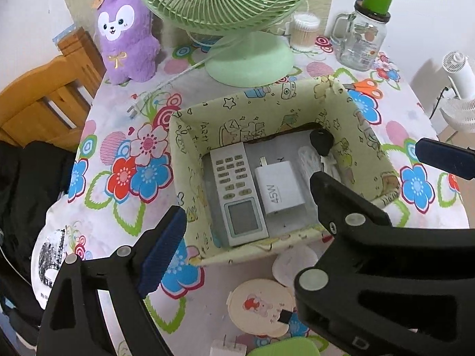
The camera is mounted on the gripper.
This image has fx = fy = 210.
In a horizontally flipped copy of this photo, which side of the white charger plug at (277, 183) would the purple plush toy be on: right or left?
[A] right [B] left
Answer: [A]
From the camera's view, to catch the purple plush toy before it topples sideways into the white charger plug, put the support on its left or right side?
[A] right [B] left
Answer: [A]
